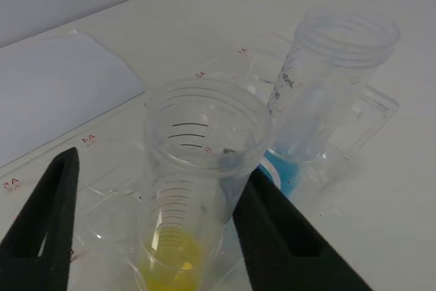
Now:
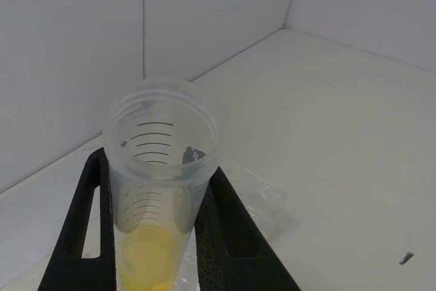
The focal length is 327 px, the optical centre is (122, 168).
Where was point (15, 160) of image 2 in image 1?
out of view
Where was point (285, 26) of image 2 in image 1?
out of view
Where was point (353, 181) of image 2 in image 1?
[430, 117]
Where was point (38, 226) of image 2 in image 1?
out of view
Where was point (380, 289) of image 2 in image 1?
out of view
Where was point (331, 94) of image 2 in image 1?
[385, 9]
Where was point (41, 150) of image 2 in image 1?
out of view
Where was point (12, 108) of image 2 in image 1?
out of view
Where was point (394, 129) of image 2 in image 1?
out of view
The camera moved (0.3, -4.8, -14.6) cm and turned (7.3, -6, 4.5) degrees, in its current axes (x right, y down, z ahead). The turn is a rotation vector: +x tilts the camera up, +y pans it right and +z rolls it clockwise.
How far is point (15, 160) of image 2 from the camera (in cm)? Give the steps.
In image 1: out of view, so can't triangulate
Depth by eye ≈ 40.9 cm
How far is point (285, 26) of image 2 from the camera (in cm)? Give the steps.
In image 1: out of view, so can't triangulate
Depth by eye ≈ 68.8 cm
